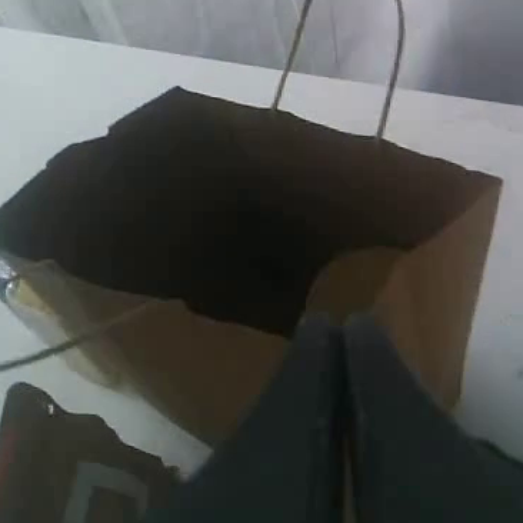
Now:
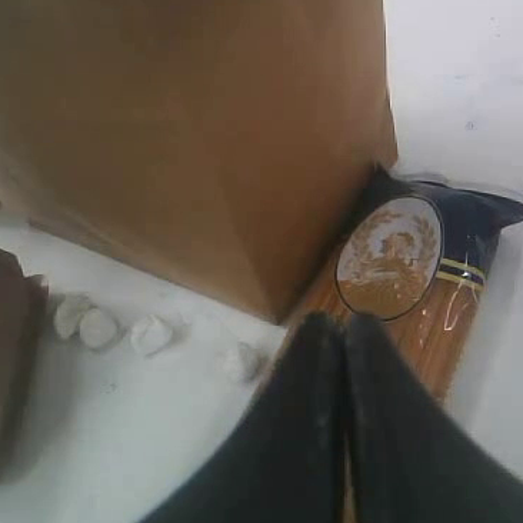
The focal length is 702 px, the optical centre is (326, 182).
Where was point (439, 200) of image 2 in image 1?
hidden
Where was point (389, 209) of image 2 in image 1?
hidden
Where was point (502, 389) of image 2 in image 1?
out of view
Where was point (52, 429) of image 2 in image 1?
out of view
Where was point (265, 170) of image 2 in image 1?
hidden
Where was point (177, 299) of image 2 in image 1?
hidden
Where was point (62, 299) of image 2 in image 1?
hidden
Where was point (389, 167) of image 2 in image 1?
[452, 409]
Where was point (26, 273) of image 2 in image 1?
[160, 456]
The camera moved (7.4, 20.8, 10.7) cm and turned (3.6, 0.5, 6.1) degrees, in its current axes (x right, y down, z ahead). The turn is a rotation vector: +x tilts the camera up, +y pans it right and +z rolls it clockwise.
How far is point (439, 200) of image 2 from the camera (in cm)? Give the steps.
In image 1: hidden, so can't triangulate
Depth ~ 36.6 cm
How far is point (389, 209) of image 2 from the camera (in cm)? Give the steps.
In image 1: hidden, so can't triangulate
Depth ~ 37.3 cm
